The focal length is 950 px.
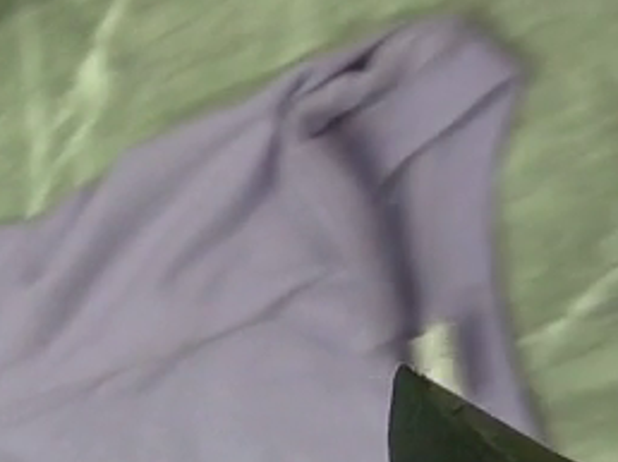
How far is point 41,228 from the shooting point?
1.143 feet

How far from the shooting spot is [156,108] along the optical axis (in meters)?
0.33

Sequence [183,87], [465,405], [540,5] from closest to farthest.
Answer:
1. [465,405]
2. [540,5]
3. [183,87]

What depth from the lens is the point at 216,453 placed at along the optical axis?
1.085 ft

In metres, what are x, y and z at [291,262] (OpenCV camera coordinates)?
(-0.007, 0.010, 0.314)

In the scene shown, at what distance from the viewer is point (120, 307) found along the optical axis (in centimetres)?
33.5

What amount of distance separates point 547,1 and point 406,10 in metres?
0.04

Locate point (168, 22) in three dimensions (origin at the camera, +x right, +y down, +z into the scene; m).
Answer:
(-0.048, -0.071, 0.322)

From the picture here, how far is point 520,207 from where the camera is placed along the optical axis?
29.1cm

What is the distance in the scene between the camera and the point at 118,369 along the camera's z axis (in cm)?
34.1

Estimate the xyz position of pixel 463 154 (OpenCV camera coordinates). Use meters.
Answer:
(0.045, -0.023, 0.294)

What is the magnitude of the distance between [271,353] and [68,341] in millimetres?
82

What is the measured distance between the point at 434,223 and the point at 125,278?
0.354 ft

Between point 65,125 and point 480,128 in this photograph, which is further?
point 65,125

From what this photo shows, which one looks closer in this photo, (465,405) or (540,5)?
(465,405)

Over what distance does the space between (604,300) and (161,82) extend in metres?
0.16

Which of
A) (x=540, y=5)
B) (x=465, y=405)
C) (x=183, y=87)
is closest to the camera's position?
(x=465, y=405)

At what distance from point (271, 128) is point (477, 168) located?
62 mm

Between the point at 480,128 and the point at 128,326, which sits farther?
the point at 128,326

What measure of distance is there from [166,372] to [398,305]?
0.09m

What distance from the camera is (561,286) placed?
28.9 cm

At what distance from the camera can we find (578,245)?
0.940 ft

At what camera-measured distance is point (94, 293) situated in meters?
0.34
